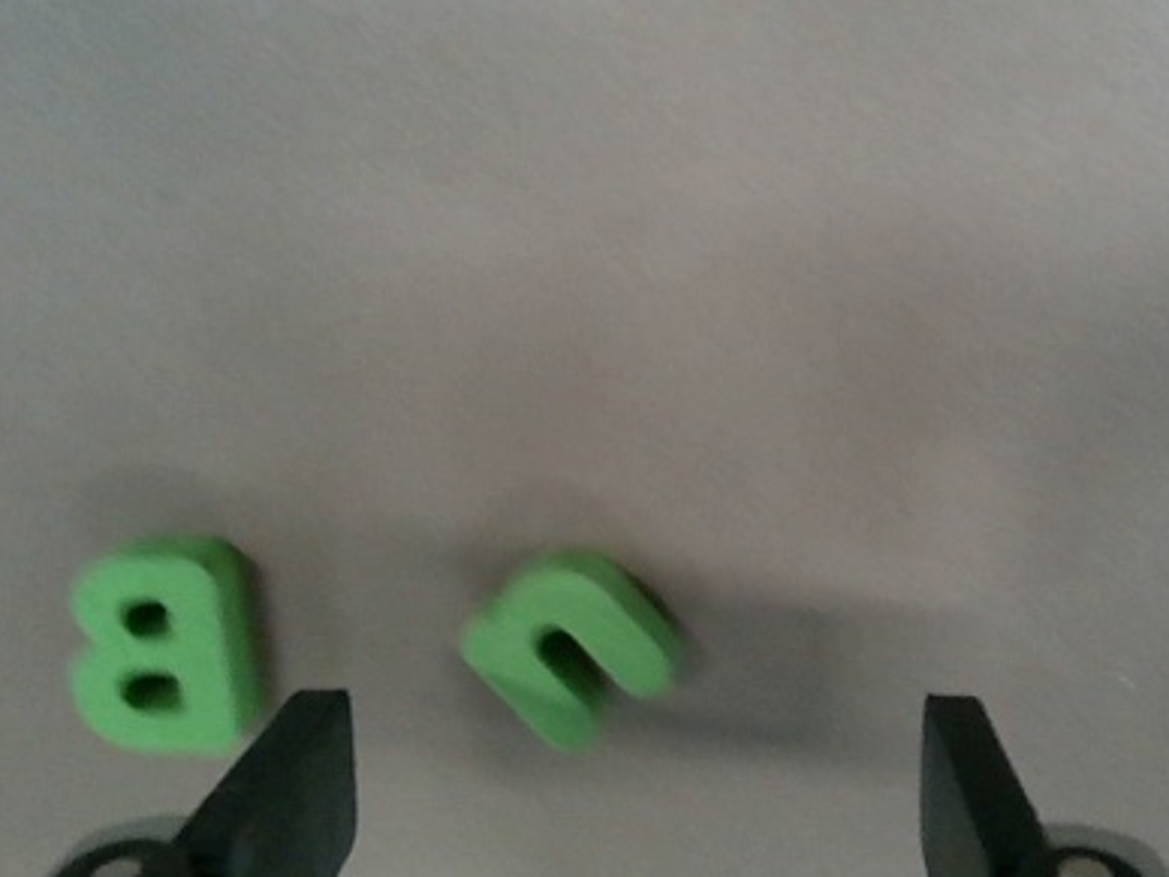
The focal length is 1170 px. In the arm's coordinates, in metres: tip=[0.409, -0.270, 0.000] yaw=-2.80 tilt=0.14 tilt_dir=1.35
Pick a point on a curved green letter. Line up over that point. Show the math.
Curved green letter: pixel (573, 646)
Going straight down, the gripper lands at: (644, 736)
Error right in the image ≈ -0.010 m
Error up in the image ≈ 0.015 m
Image right, in the arm's axes = (cos(yaw), sin(yaw)) = (cos(-2.80), sin(-2.80)) = (-0.942, -0.335)
Image up, in the arm's axes = (-sin(yaw), cos(yaw)) = (0.335, -0.942)
Move = error right · image right + error up · image up = -0.010 · (-0.942, -0.335) + 0.015 · (0.335, -0.942) = (0.014, -0.011) m
Target = tip + move = (0.409, -0.270) + (0.014, -0.011) = (0.423, -0.281) m
Distance to move = √(0.014² + (-0.011)²) = 0.018 m
Lined up before the move (within 0.02 m)? 0.018 < 0.02, so yes
